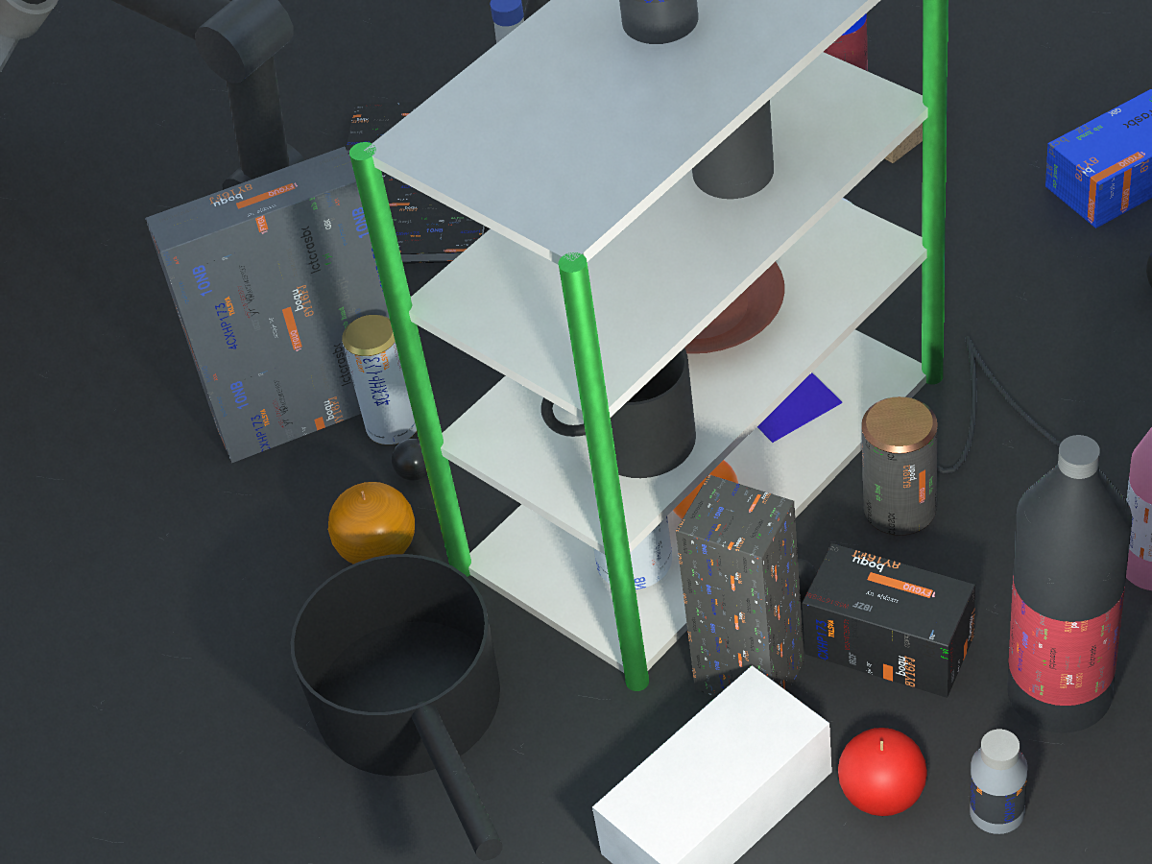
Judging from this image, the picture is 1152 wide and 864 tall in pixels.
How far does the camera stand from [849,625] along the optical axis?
194.0 centimetres

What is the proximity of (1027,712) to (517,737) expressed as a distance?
0.433 m

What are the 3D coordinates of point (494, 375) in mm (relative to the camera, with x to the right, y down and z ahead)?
(-80, -56, 2265)

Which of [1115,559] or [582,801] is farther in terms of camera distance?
[582,801]

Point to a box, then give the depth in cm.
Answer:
[1105,162], 228.4 cm

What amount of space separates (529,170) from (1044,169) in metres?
0.862

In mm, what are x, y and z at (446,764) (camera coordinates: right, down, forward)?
(-103, 267, 1836)

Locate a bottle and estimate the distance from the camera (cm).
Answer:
(1068, 592), 177.8 cm

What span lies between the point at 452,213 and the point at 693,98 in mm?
718

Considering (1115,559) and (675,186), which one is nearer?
(1115,559)

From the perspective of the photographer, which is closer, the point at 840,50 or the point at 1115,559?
the point at 1115,559

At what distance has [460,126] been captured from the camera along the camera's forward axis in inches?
68.27

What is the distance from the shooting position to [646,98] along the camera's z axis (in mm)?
1732

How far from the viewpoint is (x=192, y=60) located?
8.705 feet

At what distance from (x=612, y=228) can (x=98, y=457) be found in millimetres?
803

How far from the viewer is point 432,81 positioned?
2.580 m

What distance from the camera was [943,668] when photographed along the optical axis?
1.925m

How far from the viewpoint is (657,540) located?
79.22 inches

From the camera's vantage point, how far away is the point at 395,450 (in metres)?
2.169
